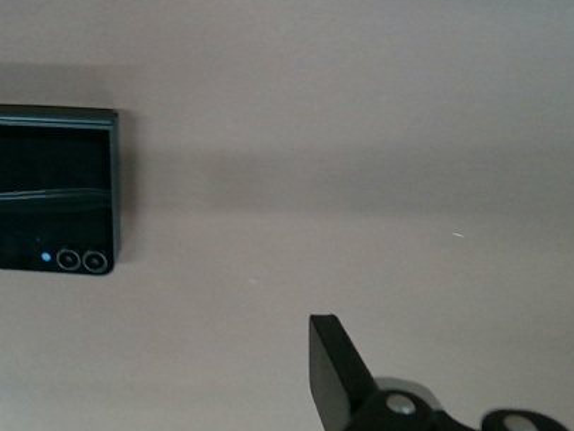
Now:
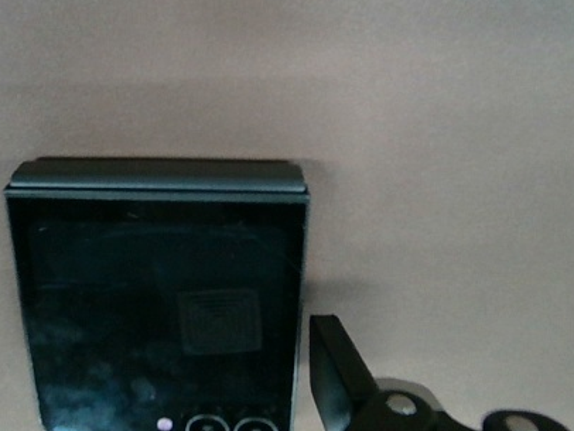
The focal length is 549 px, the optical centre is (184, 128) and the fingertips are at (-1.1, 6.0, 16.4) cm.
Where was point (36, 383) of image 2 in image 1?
out of view
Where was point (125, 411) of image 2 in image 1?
[23, 248]
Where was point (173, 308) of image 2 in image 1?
[46, 186]
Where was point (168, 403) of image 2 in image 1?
[47, 243]
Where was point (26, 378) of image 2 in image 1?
out of view
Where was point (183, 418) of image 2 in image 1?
[55, 252]
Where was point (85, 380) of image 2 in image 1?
[1, 230]
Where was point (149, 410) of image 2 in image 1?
[36, 247]
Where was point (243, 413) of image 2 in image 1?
[88, 249]
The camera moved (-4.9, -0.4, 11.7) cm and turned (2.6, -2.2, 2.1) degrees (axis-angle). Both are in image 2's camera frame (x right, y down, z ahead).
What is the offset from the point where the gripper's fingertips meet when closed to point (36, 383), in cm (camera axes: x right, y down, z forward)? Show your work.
Same point in image 1: out of view, so can't triangulate
Depth ≈ 14.7 cm
Right of the camera = (x − centre x) × depth / focal length = (36 − 184) × 14.7 / 549 = -4.0 cm
Down from the camera = (y − centre y) × depth / focal length = (383 − 128) × 14.7 / 549 = 6.8 cm
Offset = (right, down, depth) − fingertips = (-4.0, 6.8, 14.7) − (-1.1, 6.0, 16.4) = (-2.9, 0.8, -1.7) cm
Between the fingers? maybe
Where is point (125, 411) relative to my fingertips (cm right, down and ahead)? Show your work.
Same point in image 1: (23, 248)
Lens distortion: small
Without the rotation = (23, 248) rotated by (-2.6, 2.2, -2.1) degrees = (49, 278)
Parallax in y = 278 − 411 = -133 px
Pixels from centre = 278 − 128 = 150 px
Depth = (focal length × move down − pixels from centre × move ahead) / parallax = (549 × (-0.4) − 150 × 11.7) / (-133) = (-219.6 − 1755) / (-133) = -1974.6 / (-133) = 14.8 cm
Right of the camera = (x − centre x) × depth / focal length = (125 − 184) × 14.8 / 549 = -1.6 cm
Down from the camera = (y − centre y) × depth / focal length = (411 − 128) × 14.8 / 549 = 7.6 cm
Offset = (right, down, depth) − fingertips = (-1.6, 7.6, 14.8) − (-1.1, 6.0, 16.4) = (-0.5, 1.6, -1.6) cm
Between the fingers? maybe
